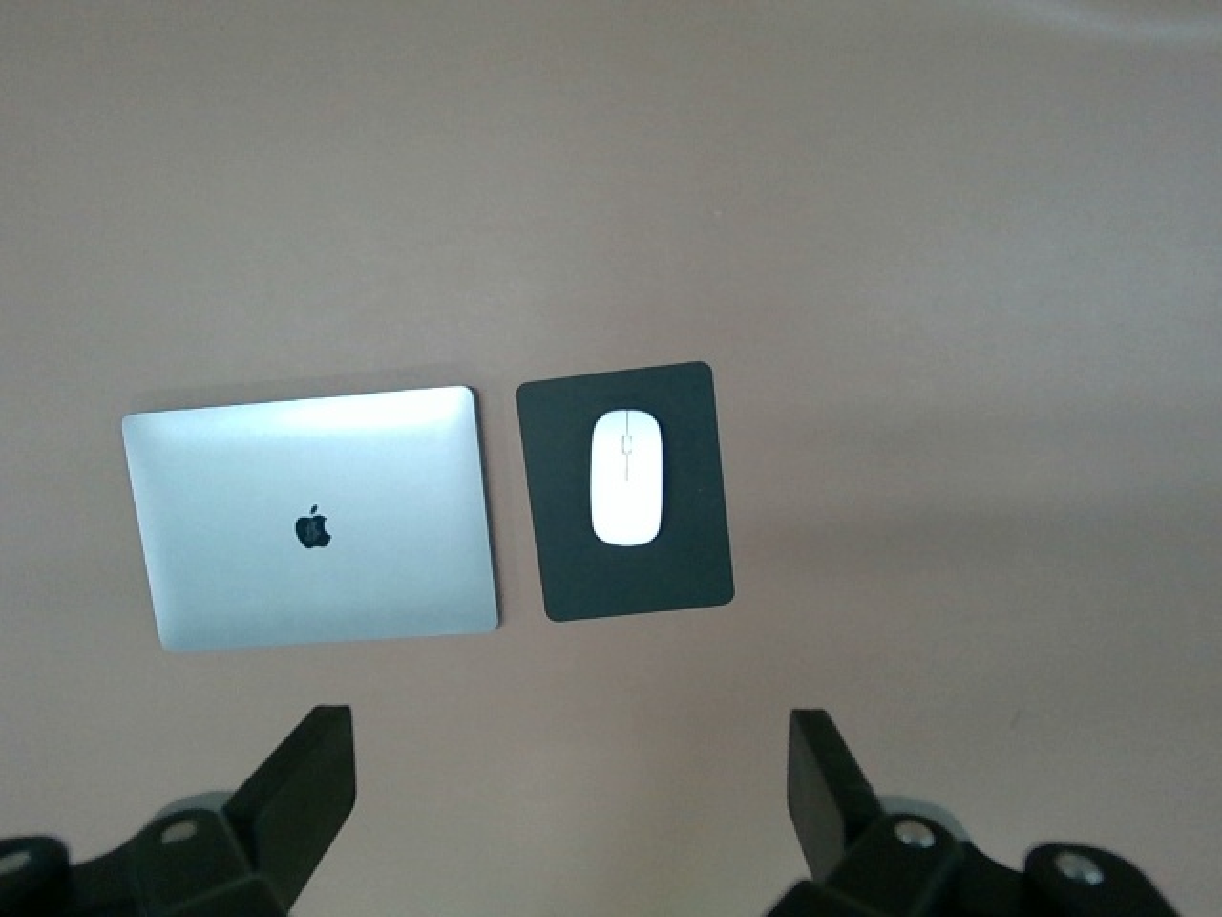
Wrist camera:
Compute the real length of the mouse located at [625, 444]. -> 11.3 cm
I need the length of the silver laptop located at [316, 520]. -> 30.6 cm
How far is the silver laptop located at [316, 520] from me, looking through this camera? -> 63.3 cm
